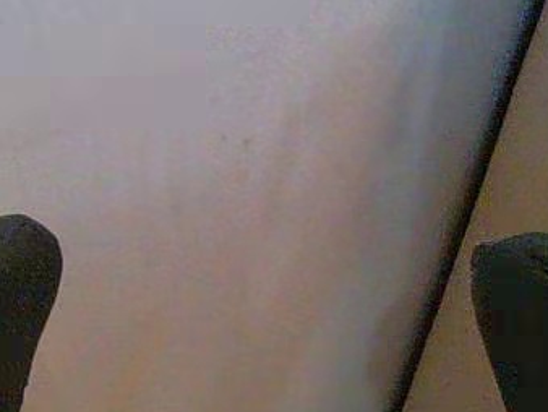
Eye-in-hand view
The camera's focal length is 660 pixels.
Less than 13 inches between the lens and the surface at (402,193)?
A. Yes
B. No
B. No
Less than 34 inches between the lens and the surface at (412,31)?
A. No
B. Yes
B. Yes
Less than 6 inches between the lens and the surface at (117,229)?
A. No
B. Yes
A. No
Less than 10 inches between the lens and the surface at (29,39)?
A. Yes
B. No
A. Yes
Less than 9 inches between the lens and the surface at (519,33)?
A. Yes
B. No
B. No
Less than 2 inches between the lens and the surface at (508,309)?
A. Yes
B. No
B. No
